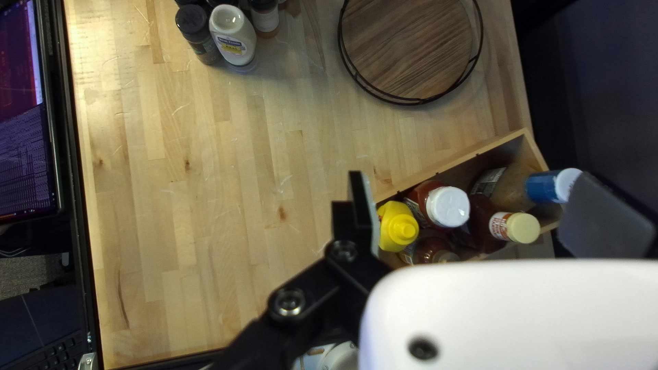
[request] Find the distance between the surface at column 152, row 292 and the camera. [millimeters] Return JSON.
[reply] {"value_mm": 570}
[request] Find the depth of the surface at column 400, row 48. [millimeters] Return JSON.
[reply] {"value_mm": 602}
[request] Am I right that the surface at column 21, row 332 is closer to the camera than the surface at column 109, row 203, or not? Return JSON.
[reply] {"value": false}
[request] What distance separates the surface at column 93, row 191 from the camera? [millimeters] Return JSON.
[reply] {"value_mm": 572}
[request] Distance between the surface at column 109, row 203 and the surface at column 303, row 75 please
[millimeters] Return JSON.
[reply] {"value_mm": 377}
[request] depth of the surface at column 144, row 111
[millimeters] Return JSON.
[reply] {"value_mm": 586}
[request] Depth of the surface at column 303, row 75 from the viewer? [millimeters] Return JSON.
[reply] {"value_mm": 612}
